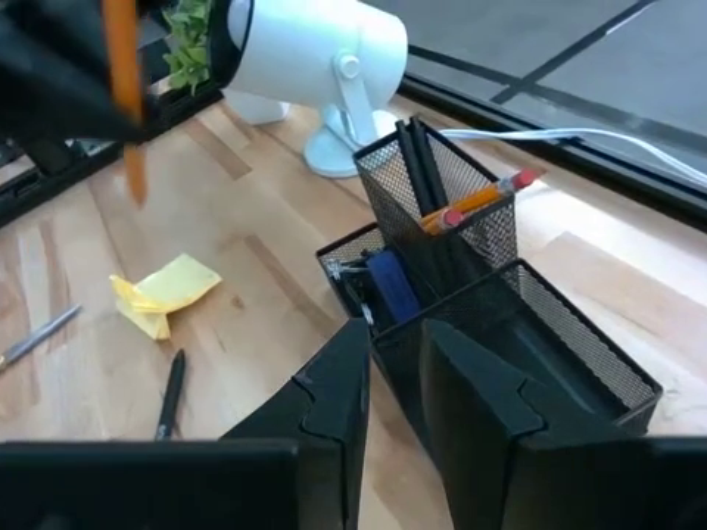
checking depth order, the spot at (380, 200) or the spot at (53, 435) nearer the camera? Tell me briefly. The spot at (380, 200), by the look of it.
how far is the spot at (500, 152) from the spot at (380, 200) in real life
Tell me briefly. Around 7.2in, point to point.
Checking: how far is the spot at (494, 111) from my camera right now? Answer in a sentence. That's 17.6in.
how far away is the spot at (53, 435) from the spot at (463, 243)
Tell me briefly. 13.1in
